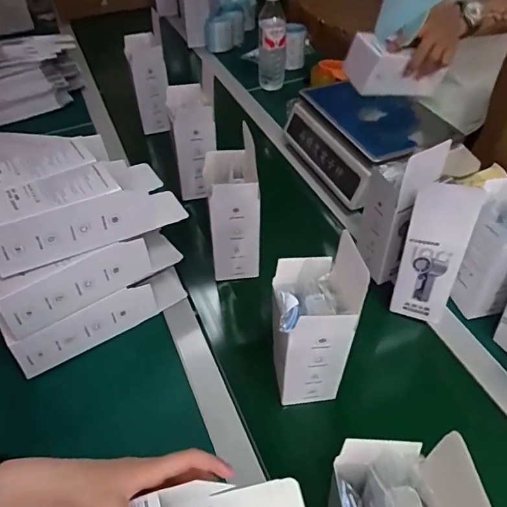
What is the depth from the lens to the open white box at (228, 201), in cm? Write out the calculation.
Opposite edges: (242, 123), (258, 275)
Physical size across the line of sight ≈ 22.8 cm
Size in the image = √((258 − 242)² + (275 − 123)²) = 153 px
Focal length ≈ 450 px
Depth = focal length × physical size / size in the image = 450 × 22.8 / 153 = 67.1 cm
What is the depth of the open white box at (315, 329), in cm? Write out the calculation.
Opposite edges: (346, 230), (282, 404)
Physical size across the line of sight ≈ 21.6 cm
Size in the image = √((346 − 282)² + (404 − 230)²) = 185 px
Depth = focal length × physical size / size in the image = 450 × 21.6 / 185 = 52.5 cm
